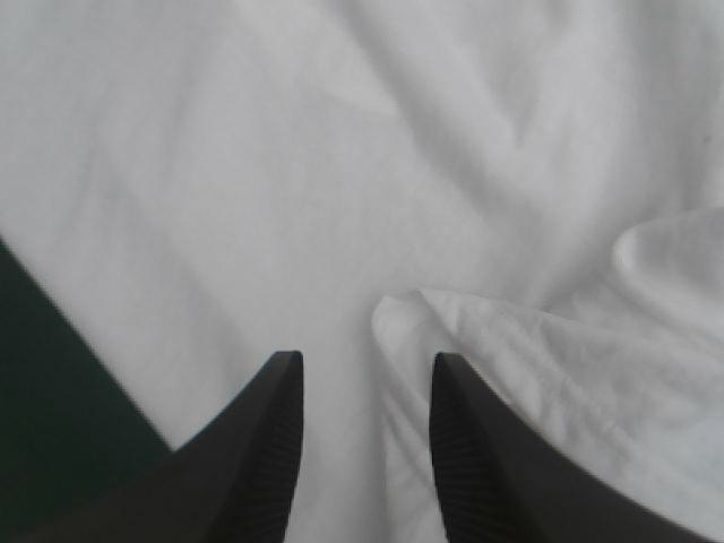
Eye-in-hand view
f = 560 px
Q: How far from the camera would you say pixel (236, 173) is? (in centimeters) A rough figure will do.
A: Somewhere near 24 centimeters.
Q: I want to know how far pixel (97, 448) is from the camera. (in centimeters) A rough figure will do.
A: It's roughly 26 centimeters from the lens.
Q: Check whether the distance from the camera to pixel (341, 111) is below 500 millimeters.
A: yep
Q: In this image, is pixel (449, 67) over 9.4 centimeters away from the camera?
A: yep
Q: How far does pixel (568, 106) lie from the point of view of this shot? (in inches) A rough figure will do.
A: Around 8 inches.
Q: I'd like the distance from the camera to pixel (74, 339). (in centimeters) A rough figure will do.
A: Its depth is about 27 centimeters.
